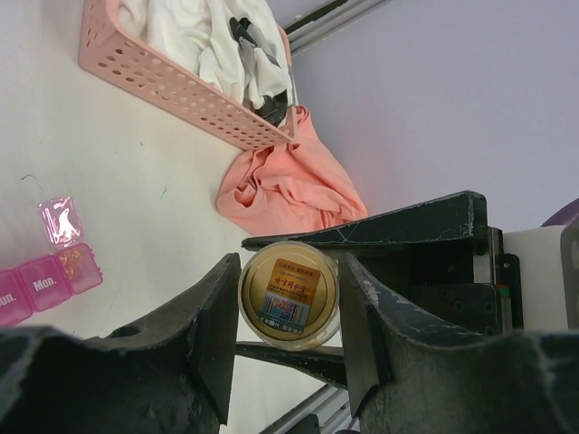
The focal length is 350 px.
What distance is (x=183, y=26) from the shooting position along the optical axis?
1.343ft

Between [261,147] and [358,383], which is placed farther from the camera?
[261,147]

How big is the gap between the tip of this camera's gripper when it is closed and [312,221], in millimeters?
489

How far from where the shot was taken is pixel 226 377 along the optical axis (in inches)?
4.36

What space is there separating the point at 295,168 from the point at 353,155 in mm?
190

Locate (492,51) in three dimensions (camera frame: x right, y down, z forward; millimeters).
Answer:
(347, -289, 614)

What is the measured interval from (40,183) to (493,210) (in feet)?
2.094

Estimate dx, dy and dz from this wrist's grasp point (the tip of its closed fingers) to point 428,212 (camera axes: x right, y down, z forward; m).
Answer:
(0.063, -0.021, 0.010)

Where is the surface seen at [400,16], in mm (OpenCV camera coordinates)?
(212, -402, 703)

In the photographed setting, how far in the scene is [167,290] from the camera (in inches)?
15.07

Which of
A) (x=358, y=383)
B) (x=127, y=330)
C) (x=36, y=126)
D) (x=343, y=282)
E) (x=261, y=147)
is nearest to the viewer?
(x=127, y=330)

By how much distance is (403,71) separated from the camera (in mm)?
697

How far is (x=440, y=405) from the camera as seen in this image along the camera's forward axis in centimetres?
5.4

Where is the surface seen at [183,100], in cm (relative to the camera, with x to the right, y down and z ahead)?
(-13.2, -13.7, 41.5)

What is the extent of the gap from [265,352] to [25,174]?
263 mm

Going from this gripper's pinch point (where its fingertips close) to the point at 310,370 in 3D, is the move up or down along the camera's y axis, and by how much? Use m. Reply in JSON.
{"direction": "down", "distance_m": 0.054}

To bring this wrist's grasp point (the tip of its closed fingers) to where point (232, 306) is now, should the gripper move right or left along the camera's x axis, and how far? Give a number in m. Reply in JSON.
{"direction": "left", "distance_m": 0.019}

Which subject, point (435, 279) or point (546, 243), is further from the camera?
point (435, 279)

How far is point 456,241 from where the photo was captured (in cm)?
17.0

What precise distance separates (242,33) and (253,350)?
41.5cm

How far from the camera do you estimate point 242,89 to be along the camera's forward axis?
1.519 ft

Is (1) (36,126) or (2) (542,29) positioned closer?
(1) (36,126)

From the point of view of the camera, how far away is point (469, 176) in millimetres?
626

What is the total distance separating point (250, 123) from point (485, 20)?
0.483 meters

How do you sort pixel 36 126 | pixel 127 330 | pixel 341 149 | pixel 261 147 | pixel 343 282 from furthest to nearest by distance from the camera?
pixel 341 149 > pixel 261 147 > pixel 36 126 > pixel 343 282 > pixel 127 330

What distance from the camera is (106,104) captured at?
1.220 feet

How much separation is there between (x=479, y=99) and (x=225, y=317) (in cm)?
66.5
